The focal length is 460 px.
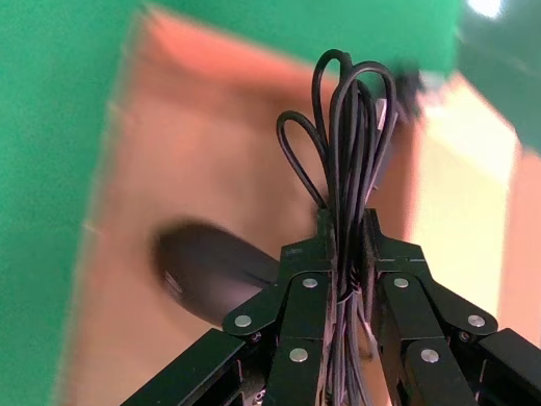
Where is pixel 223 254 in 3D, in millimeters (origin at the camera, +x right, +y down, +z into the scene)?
(-28, 32, 284)

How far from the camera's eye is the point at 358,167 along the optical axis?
0.144 meters

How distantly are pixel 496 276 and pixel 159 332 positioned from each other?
0.978 ft

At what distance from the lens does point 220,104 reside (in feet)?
0.993

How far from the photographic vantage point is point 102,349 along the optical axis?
262 mm

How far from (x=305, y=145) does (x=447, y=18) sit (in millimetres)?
200

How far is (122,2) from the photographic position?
0.941ft

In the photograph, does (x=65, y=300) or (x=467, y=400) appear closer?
(x=467, y=400)

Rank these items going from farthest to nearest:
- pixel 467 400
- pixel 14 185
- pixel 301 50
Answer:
pixel 301 50 → pixel 14 185 → pixel 467 400

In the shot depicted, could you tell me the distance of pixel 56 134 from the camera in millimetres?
266

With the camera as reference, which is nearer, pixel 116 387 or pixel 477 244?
pixel 116 387

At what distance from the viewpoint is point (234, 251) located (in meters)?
0.287

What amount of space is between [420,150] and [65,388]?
26.5 centimetres

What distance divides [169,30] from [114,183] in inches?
3.69

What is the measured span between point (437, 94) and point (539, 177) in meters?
0.191

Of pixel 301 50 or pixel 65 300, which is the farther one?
pixel 301 50

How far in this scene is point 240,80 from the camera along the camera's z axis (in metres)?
0.305

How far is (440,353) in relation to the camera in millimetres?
85

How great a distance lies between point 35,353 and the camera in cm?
25.1

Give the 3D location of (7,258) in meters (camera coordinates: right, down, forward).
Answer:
(-0.136, 0.029, 0.251)

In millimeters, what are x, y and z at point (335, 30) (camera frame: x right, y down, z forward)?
(50, -130, 346)

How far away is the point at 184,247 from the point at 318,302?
0.610 ft

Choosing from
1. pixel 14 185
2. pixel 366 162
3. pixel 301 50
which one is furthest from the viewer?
pixel 301 50
